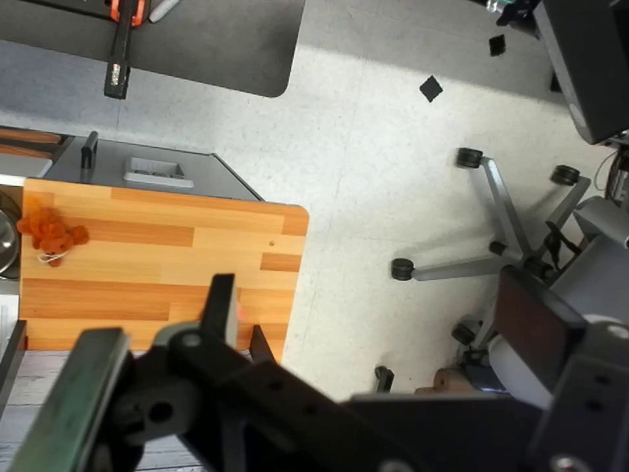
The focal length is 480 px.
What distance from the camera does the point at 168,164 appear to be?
34.24 inches

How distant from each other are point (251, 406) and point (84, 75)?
44.83 inches

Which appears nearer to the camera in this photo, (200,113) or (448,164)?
(200,113)

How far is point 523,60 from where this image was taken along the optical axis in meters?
1.40

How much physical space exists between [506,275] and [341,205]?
1200 mm

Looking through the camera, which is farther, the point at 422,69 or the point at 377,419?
the point at 422,69

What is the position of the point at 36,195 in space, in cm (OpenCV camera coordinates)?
(-34.8, -5.1, 58.5)

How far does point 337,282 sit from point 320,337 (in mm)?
187

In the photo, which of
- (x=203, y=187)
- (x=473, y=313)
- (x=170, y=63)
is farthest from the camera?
(x=473, y=313)

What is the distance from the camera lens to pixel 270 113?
3.946 feet

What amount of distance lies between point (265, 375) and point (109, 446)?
1.22 inches

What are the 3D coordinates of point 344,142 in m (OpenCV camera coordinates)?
(0.081, -0.251, 1.299)

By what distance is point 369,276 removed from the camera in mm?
1462

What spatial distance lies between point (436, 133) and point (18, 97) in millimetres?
1054

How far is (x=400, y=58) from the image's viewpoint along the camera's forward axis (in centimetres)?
127.1

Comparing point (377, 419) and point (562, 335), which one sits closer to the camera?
point (377, 419)

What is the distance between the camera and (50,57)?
1003mm

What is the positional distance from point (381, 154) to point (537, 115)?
51.4 cm

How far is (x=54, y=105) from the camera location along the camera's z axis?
103.4 cm

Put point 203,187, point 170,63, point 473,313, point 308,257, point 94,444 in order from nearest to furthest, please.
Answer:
point 94,444, point 170,63, point 203,187, point 308,257, point 473,313

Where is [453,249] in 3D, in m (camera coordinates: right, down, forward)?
(0.434, 0.042, 1.531)

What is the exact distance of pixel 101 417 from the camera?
0.09 m

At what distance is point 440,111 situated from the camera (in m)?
1.36
